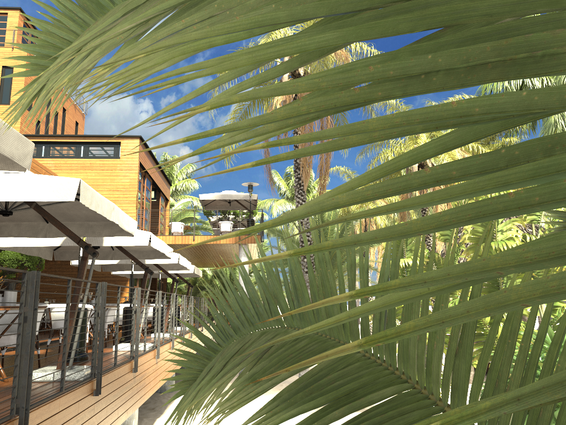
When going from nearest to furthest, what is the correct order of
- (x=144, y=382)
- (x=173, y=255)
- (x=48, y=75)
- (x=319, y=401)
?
(x=319, y=401) → (x=48, y=75) → (x=144, y=382) → (x=173, y=255)

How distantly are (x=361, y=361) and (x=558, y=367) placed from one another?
0.36m

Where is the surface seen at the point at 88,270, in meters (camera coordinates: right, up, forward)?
(-6.98, -2.43, 17.61)

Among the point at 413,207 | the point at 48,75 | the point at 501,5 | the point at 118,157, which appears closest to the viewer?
the point at 413,207

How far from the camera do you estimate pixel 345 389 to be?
87 cm

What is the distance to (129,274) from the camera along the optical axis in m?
16.3

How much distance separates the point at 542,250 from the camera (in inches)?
7.3

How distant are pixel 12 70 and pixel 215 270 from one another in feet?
53.1

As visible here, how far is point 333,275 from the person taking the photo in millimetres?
1080

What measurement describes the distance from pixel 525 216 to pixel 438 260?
6.74 ft

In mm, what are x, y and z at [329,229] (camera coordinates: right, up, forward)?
(1659, -932, 17412)

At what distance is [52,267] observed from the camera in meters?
17.5

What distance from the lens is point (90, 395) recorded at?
16.1ft

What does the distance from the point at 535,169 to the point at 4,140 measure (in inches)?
134

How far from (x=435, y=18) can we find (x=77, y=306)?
5.68m

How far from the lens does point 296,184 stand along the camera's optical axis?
15670 mm

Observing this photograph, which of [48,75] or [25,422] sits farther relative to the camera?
[25,422]

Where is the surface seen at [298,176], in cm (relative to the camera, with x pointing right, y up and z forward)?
(50, 84, 1567)

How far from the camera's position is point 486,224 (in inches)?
261

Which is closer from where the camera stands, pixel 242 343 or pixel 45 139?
pixel 242 343

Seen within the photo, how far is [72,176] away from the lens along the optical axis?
18242 mm

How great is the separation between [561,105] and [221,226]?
65.3 feet
